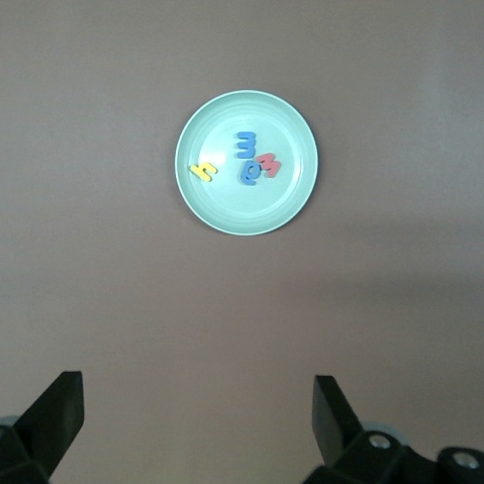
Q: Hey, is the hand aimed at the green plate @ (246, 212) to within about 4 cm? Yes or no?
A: no
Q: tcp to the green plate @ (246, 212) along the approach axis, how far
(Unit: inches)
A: 16.6
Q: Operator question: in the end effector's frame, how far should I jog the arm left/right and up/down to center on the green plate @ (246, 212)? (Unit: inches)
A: right: 1.7, then up: 3.0
